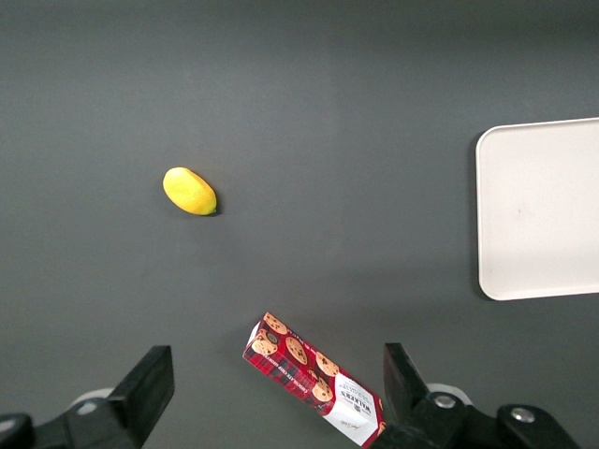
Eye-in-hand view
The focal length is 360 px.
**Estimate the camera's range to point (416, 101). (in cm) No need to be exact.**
54 centimetres

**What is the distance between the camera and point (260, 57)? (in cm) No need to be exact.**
54 centimetres

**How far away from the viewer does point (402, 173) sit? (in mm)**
556 millimetres

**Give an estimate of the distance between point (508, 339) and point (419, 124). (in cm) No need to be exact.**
37 centimetres

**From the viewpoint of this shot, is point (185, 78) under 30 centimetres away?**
no

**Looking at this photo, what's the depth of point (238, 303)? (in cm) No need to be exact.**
58 centimetres

